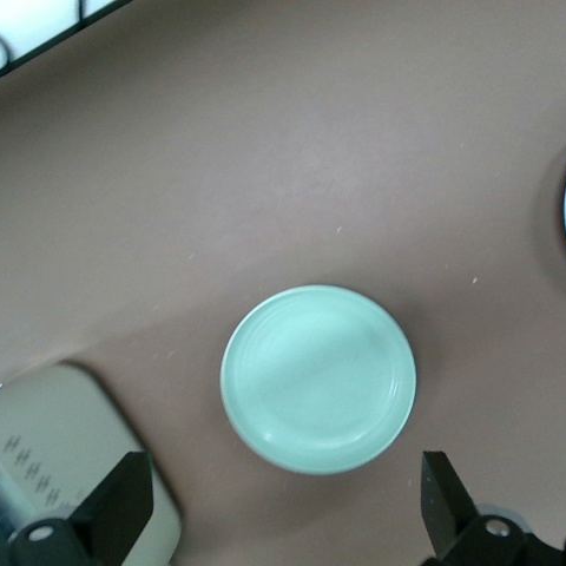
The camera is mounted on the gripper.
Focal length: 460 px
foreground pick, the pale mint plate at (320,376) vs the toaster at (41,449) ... The toaster.
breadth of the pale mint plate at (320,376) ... 19.9 centimetres.
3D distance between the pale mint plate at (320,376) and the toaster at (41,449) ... 25.9 centimetres.
